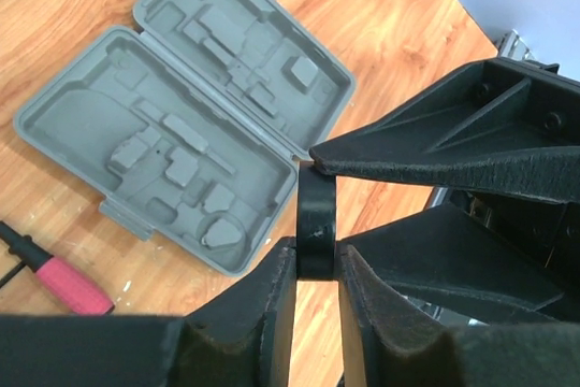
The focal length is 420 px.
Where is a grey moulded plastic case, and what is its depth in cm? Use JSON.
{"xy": [186, 118], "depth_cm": 36.5}
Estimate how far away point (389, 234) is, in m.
0.17
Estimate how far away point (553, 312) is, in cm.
14.3
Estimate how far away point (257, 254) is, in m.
0.35
